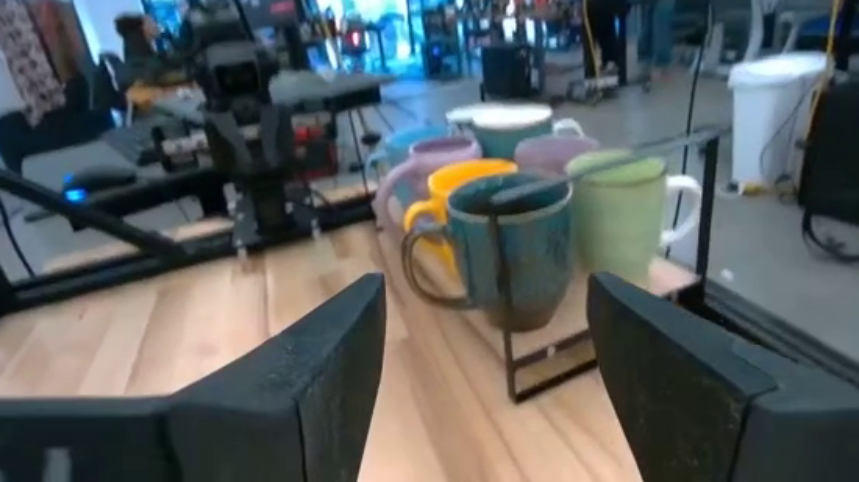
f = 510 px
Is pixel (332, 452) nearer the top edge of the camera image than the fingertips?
no
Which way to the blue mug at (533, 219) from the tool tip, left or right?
right
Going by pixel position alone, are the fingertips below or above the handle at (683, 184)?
below
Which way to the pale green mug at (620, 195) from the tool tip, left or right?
right
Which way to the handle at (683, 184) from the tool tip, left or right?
right
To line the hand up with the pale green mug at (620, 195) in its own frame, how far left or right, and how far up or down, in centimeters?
right: 13.3 centimeters; down: 8.4 centimeters
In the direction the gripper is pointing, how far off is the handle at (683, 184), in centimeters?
approx. 32.4 centimeters
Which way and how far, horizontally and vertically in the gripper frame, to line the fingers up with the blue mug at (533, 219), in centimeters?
right: 5.1 centimeters; down: 7.9 centimeters
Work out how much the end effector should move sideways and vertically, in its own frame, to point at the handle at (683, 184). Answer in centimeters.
right: 19.7 centimeters; down: 8.3 centimeters
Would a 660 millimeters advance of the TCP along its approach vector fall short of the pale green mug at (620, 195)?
no
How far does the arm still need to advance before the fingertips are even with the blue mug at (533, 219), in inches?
approx. 9.2 inches
